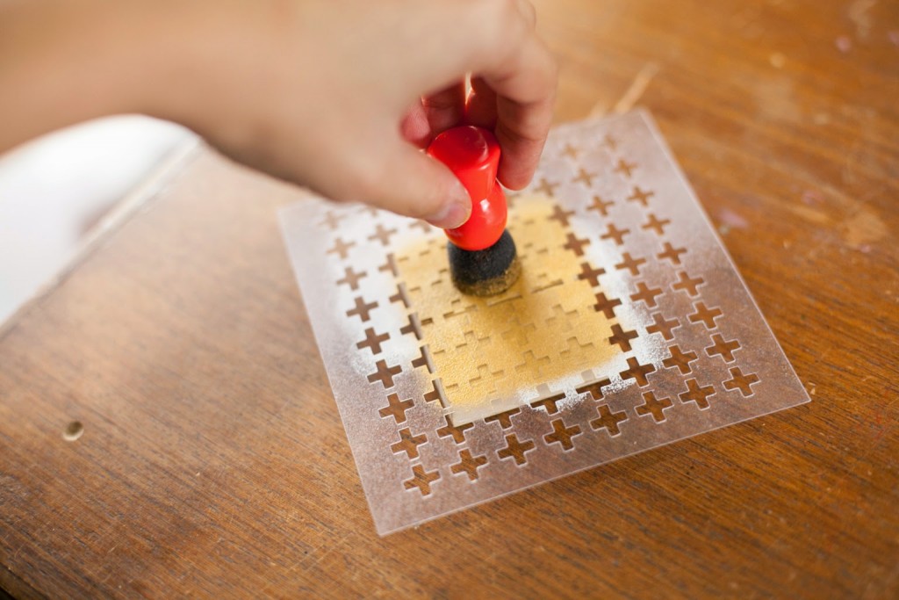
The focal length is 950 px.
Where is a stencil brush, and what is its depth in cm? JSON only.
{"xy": [487, 217], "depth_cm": 33.1}
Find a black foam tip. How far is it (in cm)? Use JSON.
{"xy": [482, 263], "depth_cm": 35.0}
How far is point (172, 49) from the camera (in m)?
0.257
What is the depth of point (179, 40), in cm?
25.7
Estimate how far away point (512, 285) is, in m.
0.364
